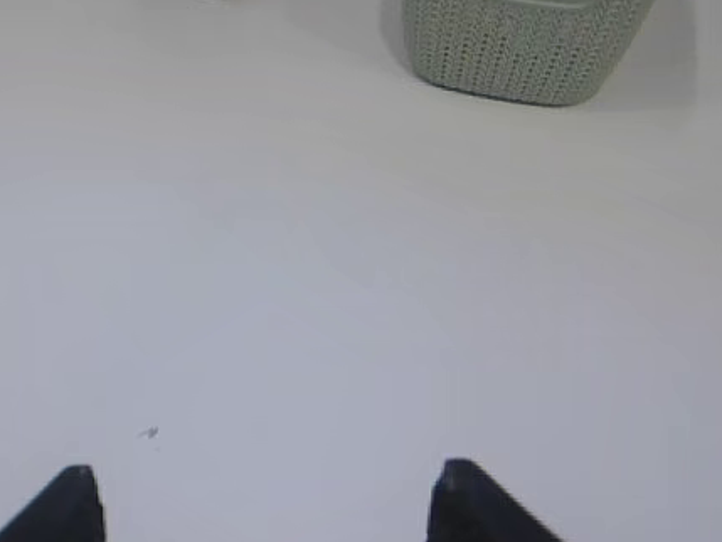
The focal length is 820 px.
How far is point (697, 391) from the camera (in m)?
0.39
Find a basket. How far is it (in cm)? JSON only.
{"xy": [534, 17], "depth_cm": 47.3}
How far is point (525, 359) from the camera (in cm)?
40.2
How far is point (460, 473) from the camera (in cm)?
11.1
